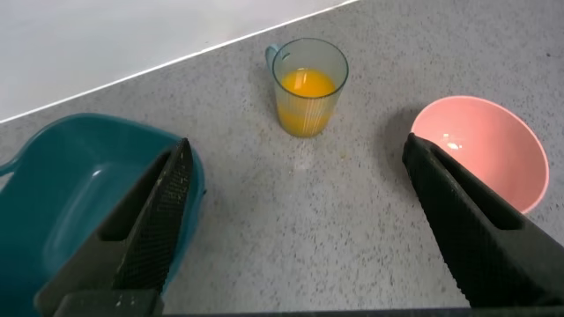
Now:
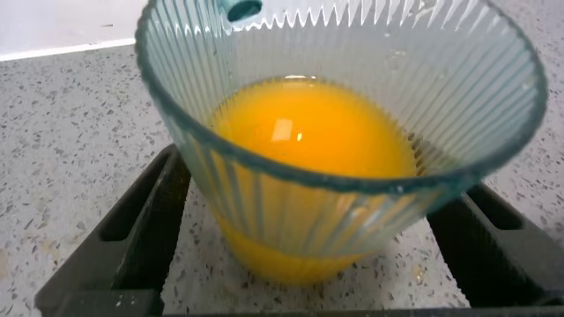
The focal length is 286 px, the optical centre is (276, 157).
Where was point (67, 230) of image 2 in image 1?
[227, 129]
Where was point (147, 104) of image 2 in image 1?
[237, 79]
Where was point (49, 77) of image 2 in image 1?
[189, 70]
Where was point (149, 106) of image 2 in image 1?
[238, 80]
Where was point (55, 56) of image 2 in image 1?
[186, 59]
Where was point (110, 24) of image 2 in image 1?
[209, 41]
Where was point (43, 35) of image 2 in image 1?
[182, 51]
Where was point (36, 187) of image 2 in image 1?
[209, 117]
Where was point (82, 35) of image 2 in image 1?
[197, 48]
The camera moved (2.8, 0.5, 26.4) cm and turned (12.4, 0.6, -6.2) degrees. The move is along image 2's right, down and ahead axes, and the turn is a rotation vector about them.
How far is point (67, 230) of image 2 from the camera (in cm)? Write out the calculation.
Match in image 1: (227, 129)
Lens distortion: small
Corrected for the turn = (227, 129) rotated by (-12.4, -0.6, 6.2) degrees = (224, 186)
Shift in x = 224 - 67 = 157 px
Pixels from centre = 224 - 276 = -52 px
Depth = (focal length × move right - pixels from centre × move ahead) / shift = (286 × 2.8 - (-52) × 26.4) / 157 = (800.8 - (-1372.8)) / 157 = 2173.6 / 157 = 13.8 cm
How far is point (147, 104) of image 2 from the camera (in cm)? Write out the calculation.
Match in image 1: (237, 79)
Lens distortion: small
Corrected for the turn = (237, 79) rotated by (-12.4, -0.6, 6.2) degrees = (240, 139)
Shift in x = 240 - 147 = 93 px
Pixels from centre = 240 - 276 = -36 px
Depth = (focal length × move right - pixels from centre × move ahead) / shift = (286 × 2.8 - (-36) × 26.4) / 93 = (800.8 - (-950.4)) / 93 = 1751.2 / 93 = 18.8 cm
